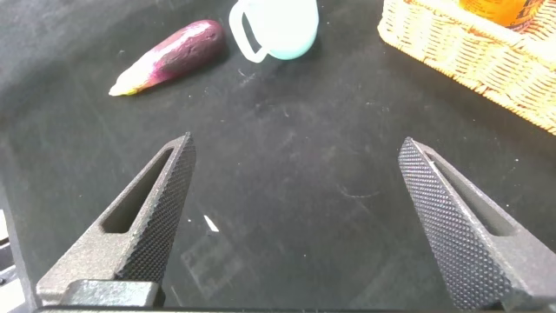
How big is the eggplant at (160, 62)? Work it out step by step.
Real size ≈ 16.1 cm
Edges: (112, 87), (223, 31)
Apparent size = sqrt((223 - 112)^2 + (87 - 31)^2) = 124 px
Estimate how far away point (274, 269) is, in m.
0.241
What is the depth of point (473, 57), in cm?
23.5
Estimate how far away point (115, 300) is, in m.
0.067
